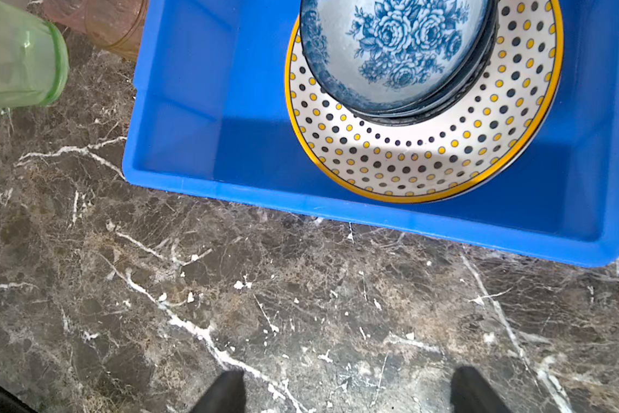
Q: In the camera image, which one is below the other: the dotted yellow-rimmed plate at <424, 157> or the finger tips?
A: the finger tips
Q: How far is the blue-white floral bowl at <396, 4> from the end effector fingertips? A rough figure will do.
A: 23 centimeters
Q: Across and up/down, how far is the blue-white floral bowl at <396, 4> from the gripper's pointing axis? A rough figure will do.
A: 4 centimeters right and 8 centimeters up
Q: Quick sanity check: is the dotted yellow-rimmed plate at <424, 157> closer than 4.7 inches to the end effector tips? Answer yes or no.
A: no
